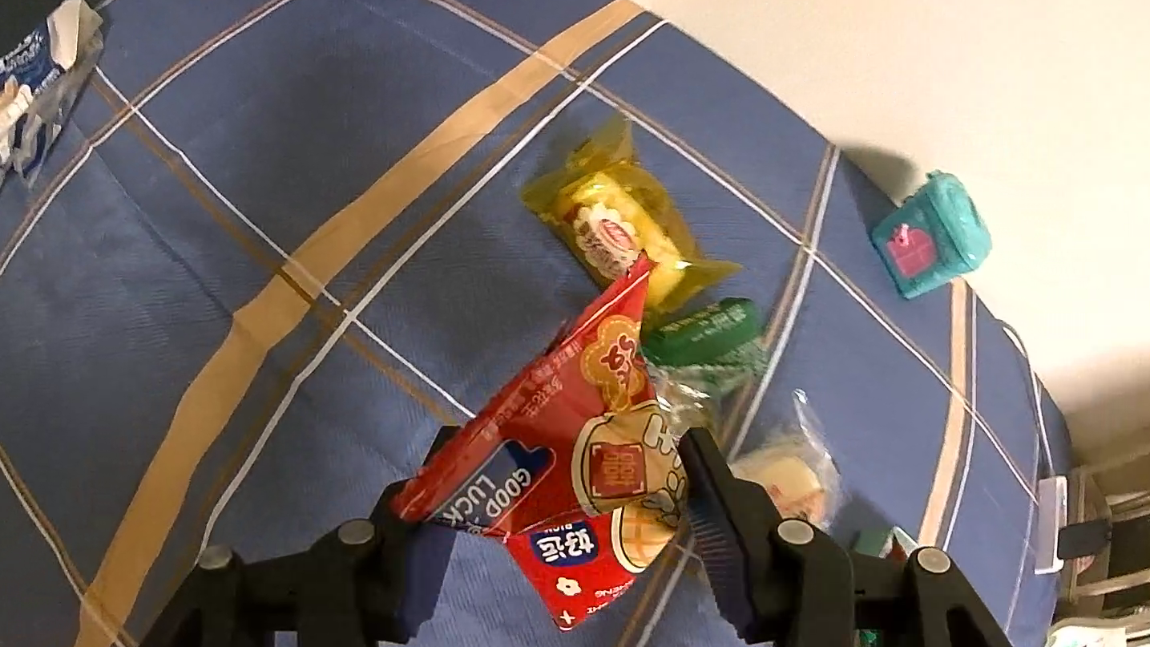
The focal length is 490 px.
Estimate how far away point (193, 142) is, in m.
0.215
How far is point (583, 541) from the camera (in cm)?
10.1
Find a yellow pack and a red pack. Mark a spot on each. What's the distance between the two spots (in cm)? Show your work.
Yellow pack: at (601, 204), depth ≈ 23.2 cm
Red pack: at (570, 469), depth ≈ 8.8 cm
Difference in the image plane ≈ 8.2 cm
Depth difference = 23.2 - 8.8 = 14.4 cm
Total distance = √(difference in the image plane² + depth difference²) = √(8.2² + 14.4²) = 16.6 cm
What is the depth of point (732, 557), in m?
0.073
